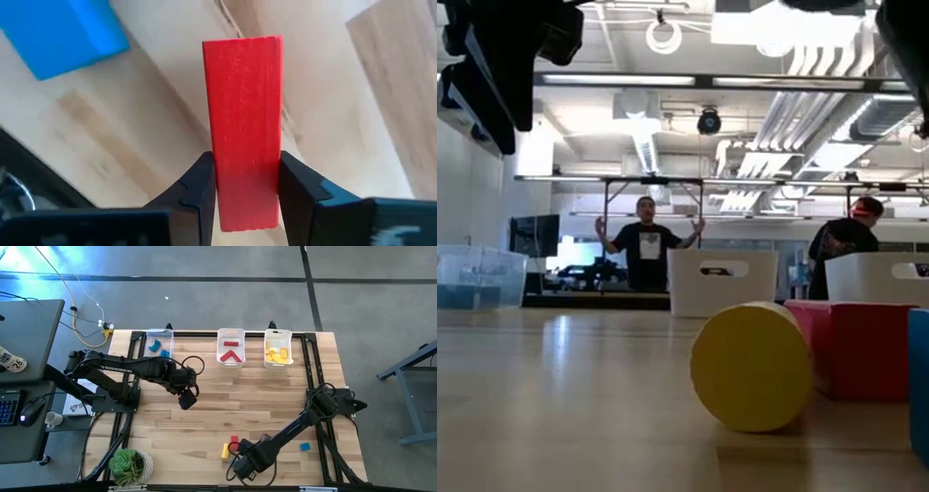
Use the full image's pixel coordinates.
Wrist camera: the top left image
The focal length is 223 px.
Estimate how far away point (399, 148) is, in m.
0.14
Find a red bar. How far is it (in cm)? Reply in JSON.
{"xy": [247, 130], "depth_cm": 8.6}
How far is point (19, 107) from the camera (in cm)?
12.2
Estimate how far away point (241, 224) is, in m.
0.10
